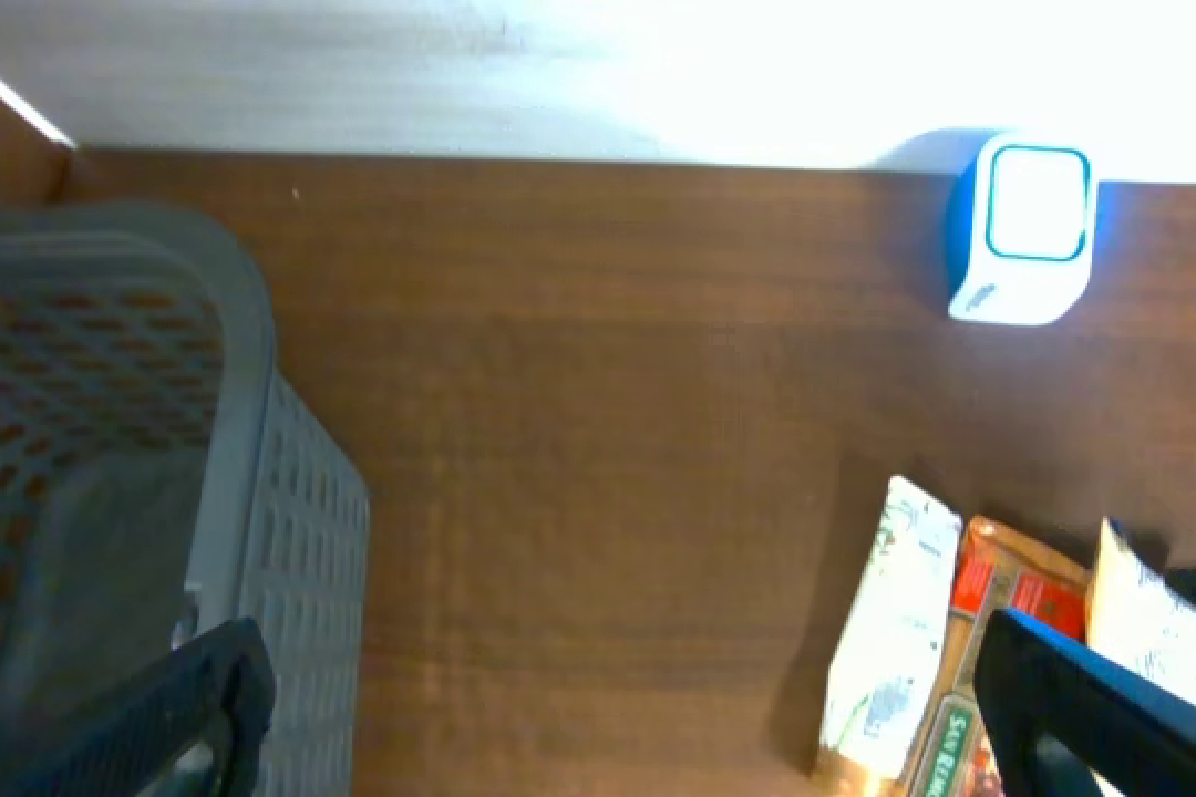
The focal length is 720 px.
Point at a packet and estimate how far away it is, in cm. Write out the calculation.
Pixel: (895, 629)
Opposite edges: (844, 629), (939, 659)
Span in the image = √((939 − 844)² + (659 − 629)²) = 100 px
Real span ≈ 6.2 cm
Distance from the camera = focal length × real span ÷ span in the image = 720 × 6.2 ÷ 100 = 44.6 cm
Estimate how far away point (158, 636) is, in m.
0.49
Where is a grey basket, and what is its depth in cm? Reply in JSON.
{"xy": [142, 488], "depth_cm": 52.8}
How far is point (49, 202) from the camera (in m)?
0.63
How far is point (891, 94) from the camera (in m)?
0.55
